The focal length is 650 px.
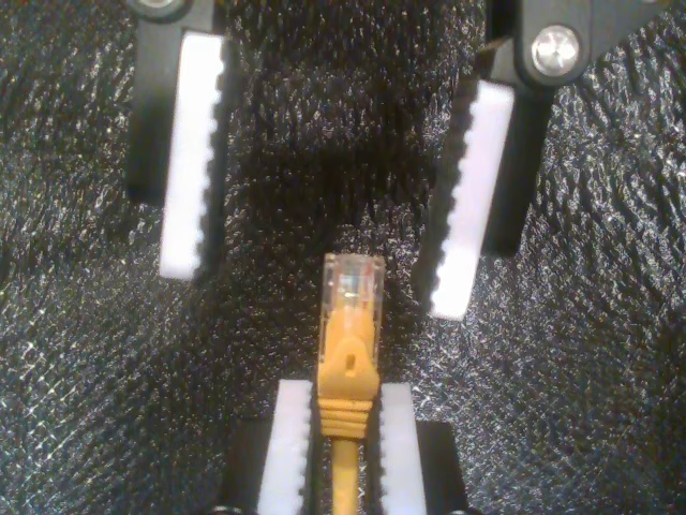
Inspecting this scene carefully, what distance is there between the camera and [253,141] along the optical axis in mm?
381

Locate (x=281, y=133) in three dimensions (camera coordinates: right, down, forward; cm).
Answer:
(-4.1, -7.1, 38.1)

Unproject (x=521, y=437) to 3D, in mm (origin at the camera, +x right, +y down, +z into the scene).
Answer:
(96, 103, 371)

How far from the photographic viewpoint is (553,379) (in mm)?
374

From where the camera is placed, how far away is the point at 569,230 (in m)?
0.379

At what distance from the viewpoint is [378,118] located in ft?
1.252

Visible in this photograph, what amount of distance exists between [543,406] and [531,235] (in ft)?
0.320

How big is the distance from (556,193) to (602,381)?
110mm

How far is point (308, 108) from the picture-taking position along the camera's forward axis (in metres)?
0.381

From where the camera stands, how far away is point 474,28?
0.384m

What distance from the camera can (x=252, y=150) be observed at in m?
0.380

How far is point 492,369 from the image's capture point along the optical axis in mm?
374

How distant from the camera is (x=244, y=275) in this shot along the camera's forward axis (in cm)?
37.6

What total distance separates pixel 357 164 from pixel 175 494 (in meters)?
0.212

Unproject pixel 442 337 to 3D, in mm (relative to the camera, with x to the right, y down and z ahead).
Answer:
(52, 47, 375)

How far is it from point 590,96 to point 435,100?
0.089m

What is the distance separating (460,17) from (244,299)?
20.7cm

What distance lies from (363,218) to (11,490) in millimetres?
251
